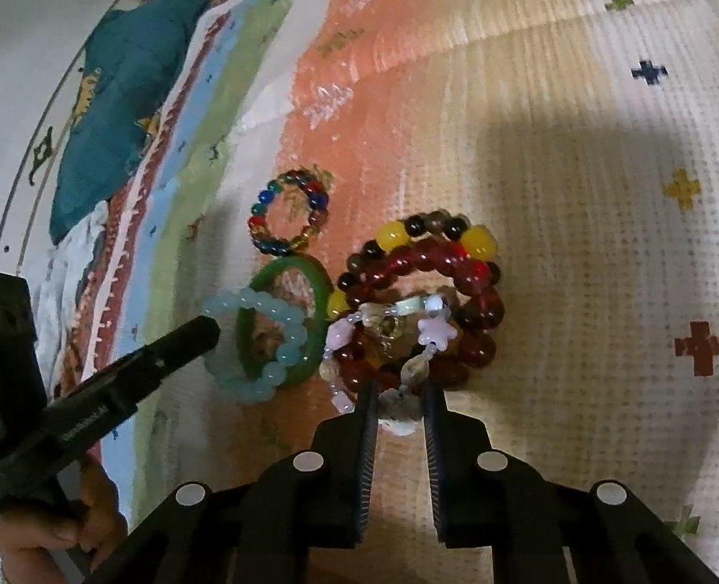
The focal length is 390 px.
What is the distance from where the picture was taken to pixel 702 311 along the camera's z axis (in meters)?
0.086

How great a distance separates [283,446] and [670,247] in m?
0.194

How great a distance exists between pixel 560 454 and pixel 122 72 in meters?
0.878

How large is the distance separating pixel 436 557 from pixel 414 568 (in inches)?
0.50

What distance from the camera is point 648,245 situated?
0.103 m

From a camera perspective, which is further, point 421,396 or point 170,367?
point 170,367

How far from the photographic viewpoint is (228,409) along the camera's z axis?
222 mm

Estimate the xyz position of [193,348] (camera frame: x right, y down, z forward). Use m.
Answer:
(-0.089, 0.029, 0.191)

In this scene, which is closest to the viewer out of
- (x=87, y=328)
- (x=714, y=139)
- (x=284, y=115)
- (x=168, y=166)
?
(x=714, y=139)

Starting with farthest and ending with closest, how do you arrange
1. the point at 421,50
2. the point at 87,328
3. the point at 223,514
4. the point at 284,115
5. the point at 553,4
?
the point at 87,328
the point at 284,115
the point at 421,50
the point at 553,4
the point at 223,514

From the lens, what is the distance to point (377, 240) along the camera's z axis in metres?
0.173

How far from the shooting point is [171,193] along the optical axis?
386 mm

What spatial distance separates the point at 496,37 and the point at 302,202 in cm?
14.6

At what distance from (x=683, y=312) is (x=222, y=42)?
0.622 meters

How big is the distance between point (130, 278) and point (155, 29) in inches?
22.88

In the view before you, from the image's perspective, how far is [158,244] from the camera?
1.216 ft

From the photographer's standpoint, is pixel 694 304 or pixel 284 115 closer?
pixel 694 304

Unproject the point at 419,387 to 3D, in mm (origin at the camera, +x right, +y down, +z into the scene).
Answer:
(19, 32, 123)

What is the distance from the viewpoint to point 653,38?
10.6cm

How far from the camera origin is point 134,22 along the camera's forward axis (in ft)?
2.063

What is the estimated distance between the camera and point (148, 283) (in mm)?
363

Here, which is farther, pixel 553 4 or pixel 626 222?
pixel 553 4

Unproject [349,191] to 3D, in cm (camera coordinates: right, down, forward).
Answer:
(-0.6, -5.3, 19.9)
